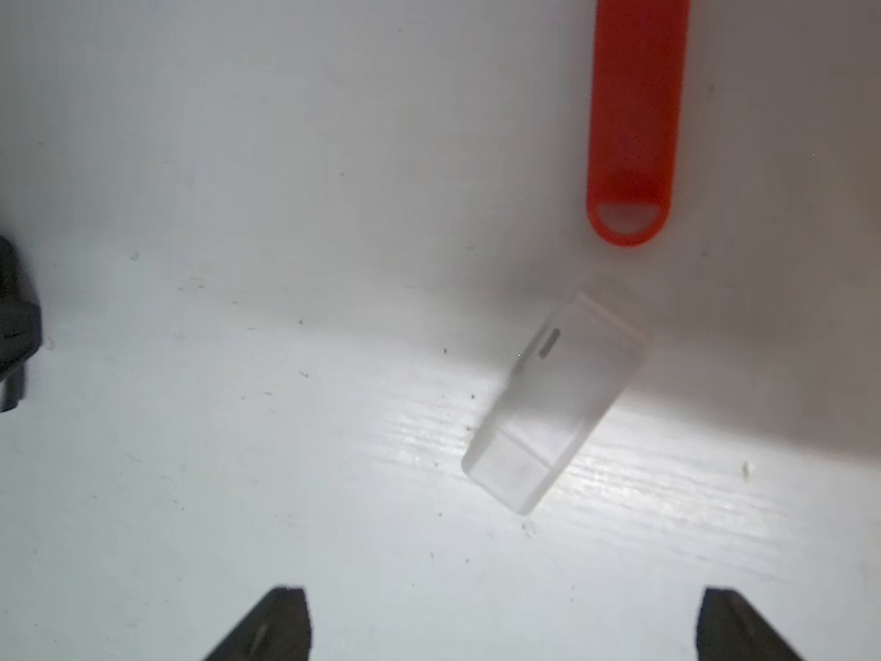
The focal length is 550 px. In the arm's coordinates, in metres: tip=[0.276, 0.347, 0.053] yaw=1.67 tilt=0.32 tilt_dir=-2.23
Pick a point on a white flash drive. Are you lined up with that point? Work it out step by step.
White flash drive: at (552, 405)
Spot straight below the gripper: (529, 485)
Offset right in the image ≈ 0.004 m
Offset up in the image ≈ 0.021 m
Image right, in the arm's axes = (cos(yaw), sin(yaw)) = (cos(1.67), sin(1.67)) = (-0.099, 0.995)
Image up, in the arm's axes = (-sin(yaw), cos(yaw)) = (-0.995, -0.099)
Move = offset right × image right + offset up × image up = 0.004 × (-0.099, 0.995) + 0.021 × (-0.995, -0.099) = (-0.021, 0.002) m
Target = tip + move = (0.276, 0.347) + (-0.021, 0.002) = (0.255, 0.349) m
Distance to move = √((-0.021)² + 0.002²) = 0.021 m
Lined up (within 0.02 m)? 0.021 ≥ 0.02, so no
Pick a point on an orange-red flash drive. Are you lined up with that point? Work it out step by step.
Orange-red flash drive: at (635, 53)
Spot straight below the gripper: (529, 485)
Offset right in the image ≈ 0.018 m
Offset up in the image ≈ 0.091 m
Image right, in the arm's axes = (cos(yaw), sin(yaw)) = (cos(1.67), sin(1.67)) = (-0.099, 0.995)
Image up, in the arm's axes = (-sin(yaw), cos(yaw)) = (-0.995, -0.099)
Move = offset right × image right + offset up × image up = 0.018 × (-0.099, 0.995) + 0.091 × (-0.995, -0.099) = (-0.092, 0.009) m
Target = tip + move = (0.276, 0.347) + (-0.092, 0.009) = (0.184, 0.356) m
Distance to move = √((-0.092)² + 0.009²) = 0.092 m
Lined up (within 0.02 m)? 0.092 ≥ 0.02, so no
